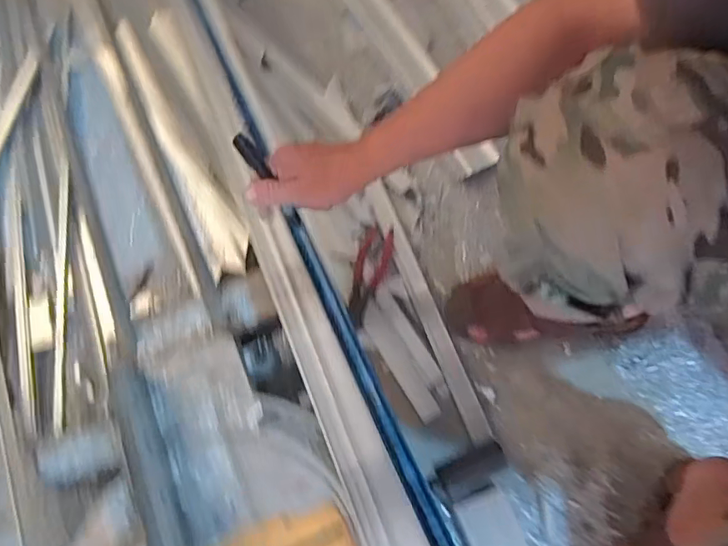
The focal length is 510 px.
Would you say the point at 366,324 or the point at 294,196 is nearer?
the point at 294,196

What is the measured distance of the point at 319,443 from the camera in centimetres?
53.6

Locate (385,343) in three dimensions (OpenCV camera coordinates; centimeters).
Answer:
(3.0, 9.6, 69.5)

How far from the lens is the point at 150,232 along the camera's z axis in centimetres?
77.9

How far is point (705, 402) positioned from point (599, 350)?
5.52 inches

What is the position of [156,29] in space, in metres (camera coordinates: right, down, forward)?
(-0.361, -0.423, 0.883)

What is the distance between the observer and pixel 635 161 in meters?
0.246

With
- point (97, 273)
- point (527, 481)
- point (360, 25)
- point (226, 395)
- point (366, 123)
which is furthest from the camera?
point (360, 25)

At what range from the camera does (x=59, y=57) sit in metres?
0.915

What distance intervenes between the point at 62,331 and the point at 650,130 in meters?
0.749

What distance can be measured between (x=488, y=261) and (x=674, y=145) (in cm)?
50.3

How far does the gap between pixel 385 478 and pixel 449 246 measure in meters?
0.382

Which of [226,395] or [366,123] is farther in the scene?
[366,123]

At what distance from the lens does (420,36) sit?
35.32 inches

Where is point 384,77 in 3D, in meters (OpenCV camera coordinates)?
(0.035, -0.337, 0.874)

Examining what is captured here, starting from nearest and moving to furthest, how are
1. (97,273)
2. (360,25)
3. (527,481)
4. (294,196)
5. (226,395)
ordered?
(294,196)
(226,395)
(527,481)
(97,273)
(360,25)

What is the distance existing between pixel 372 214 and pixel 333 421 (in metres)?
0.325

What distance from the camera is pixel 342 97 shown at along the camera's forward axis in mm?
864

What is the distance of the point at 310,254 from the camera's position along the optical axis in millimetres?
568

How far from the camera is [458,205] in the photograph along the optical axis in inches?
30.97

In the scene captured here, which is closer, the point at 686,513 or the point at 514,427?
the point at 686,513

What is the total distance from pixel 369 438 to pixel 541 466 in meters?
0.246

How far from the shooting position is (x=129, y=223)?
30.38 inches
